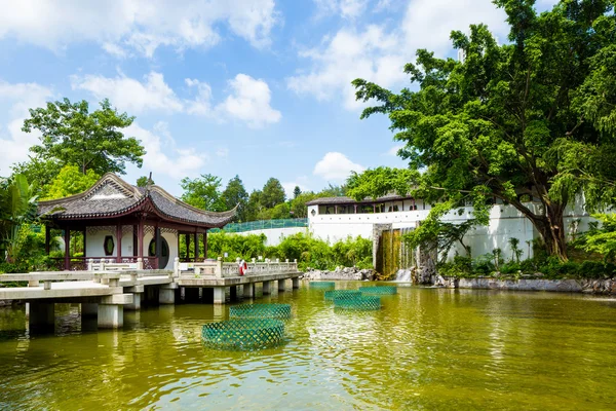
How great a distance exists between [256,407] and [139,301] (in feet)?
40.2

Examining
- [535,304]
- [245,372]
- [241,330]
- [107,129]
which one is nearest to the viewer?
[245,372]

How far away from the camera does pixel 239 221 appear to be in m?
73.9

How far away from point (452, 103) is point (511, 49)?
4546 mm

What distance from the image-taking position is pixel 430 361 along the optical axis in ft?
31.3

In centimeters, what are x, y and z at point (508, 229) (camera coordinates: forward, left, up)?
(3291, -1350, -162)

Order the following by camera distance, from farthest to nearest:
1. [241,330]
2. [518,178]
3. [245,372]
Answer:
[518,178] > [241,330] > [245,372]

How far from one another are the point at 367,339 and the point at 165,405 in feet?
19.9

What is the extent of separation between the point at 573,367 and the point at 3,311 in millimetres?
18482

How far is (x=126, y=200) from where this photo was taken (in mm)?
22625

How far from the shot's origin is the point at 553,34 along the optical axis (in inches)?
969

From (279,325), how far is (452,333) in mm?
4607

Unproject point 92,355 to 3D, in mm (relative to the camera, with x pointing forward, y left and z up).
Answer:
(10266, 4512, -3134)

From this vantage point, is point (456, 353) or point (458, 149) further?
point (458, 149)

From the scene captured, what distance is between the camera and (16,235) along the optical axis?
20469mm

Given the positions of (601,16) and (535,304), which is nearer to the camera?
(535,304)

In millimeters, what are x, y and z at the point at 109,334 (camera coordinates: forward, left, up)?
(12656, 5138, -3333)

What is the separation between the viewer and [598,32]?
24.6 meters

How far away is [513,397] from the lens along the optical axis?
7.24 metres

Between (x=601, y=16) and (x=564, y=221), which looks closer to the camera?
(x=601, y=16)

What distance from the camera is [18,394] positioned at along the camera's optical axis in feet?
24.8

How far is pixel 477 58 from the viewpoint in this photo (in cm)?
2559

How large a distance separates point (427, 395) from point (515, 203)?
23836mm
